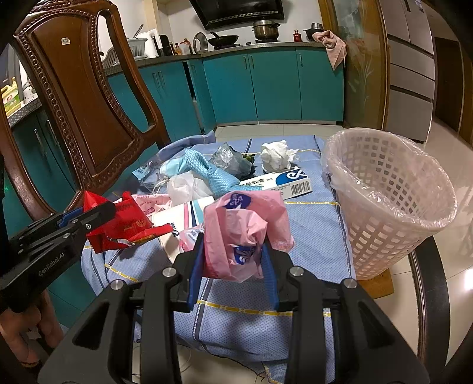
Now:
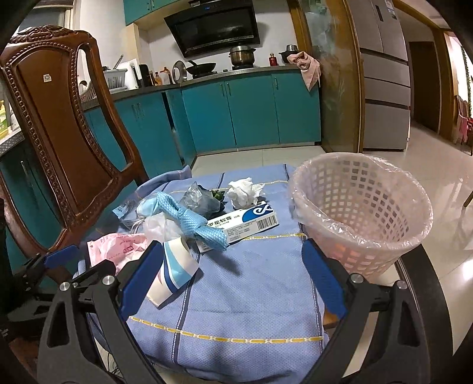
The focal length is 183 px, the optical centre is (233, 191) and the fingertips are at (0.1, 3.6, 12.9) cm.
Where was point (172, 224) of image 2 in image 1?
[201, 183]
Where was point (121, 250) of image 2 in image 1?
[142, 212]
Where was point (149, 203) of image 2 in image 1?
[174, 163]
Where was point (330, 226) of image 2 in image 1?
[368, 194]
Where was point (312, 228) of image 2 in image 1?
[347, 197]
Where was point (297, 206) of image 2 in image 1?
[333, 173]
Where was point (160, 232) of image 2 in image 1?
[188, 191]
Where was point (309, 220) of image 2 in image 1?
[347, 187]
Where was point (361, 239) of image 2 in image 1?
[398, 211]
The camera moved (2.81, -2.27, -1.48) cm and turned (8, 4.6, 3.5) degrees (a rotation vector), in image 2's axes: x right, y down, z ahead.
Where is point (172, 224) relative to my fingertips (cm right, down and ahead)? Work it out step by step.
Match in image 1: (201, 183)
Lens distortion: too large to triangulate
Depth ≈ 26.8 cm
Right of the camera ≈ -9.4 cm
Down from the camera ≈ 5.0 cm
From the fingertips = (right, down, depth) - fingertips = (-9.4, 5.0, 26.8) - (0.1, 3.6, 12.9) = (-9.5, 1.4, 13.9) cm
Between the fingers? no
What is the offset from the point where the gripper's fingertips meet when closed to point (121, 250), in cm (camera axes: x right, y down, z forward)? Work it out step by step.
Match in image 1: (142, 212)
Lens distortion: too large to triangulate
Depth ≈ 25.8 cm
Right of the camera ≈ -19.2 cm
Down from the camera ≈ 10.2 cm
From the fingertips = (right, down, depth) - fingertips = (-19.2, 10.2, 25.8) - (0.1, 3.6, 12.9) = (-19.3, 6.6, 12.9) cm
Between the fingers? no
